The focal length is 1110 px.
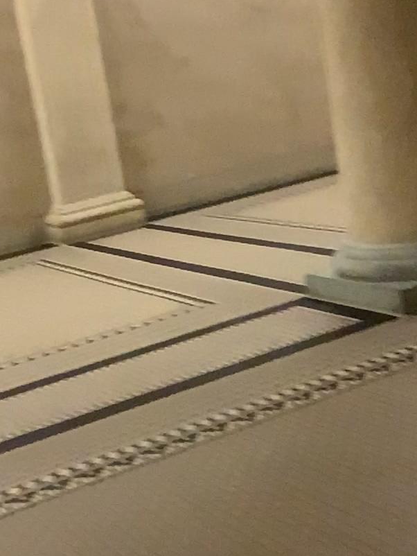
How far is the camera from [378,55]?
4.91m

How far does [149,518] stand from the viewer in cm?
324

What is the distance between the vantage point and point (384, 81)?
4934 mm

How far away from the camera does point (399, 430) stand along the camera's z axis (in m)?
3.62

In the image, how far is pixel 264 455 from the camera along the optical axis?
3.58m

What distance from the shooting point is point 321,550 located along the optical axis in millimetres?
2910

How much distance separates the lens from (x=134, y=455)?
3.75 m
